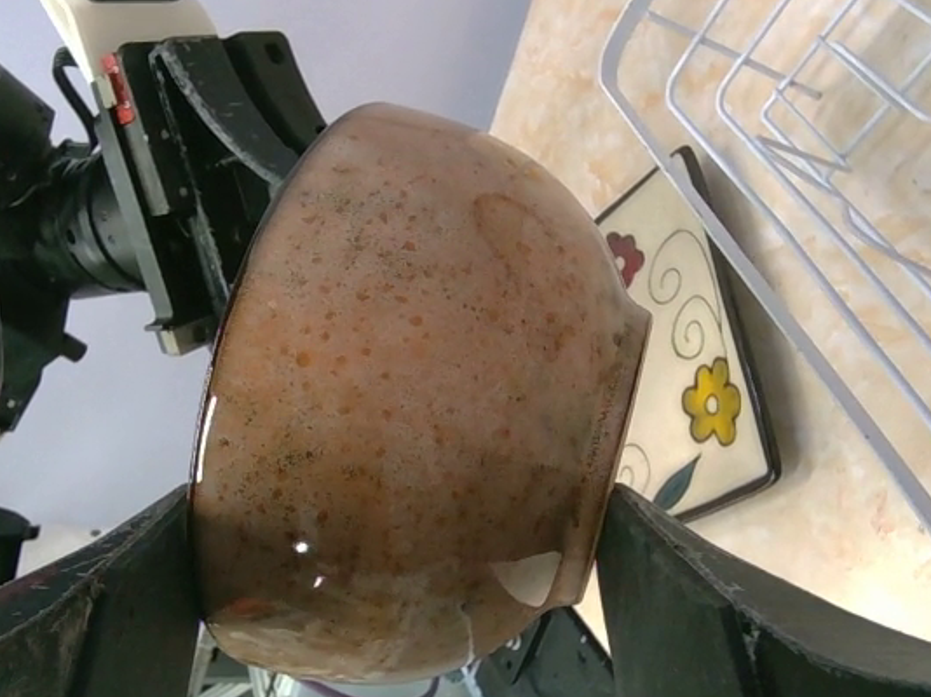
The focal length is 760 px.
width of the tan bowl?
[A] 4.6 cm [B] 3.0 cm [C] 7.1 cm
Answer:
[C]
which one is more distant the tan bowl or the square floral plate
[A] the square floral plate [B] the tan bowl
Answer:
[A]
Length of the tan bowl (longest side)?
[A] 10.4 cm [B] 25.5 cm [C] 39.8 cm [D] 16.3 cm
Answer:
[A]
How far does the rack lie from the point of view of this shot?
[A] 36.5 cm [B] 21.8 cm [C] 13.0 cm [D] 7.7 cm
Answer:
[A]
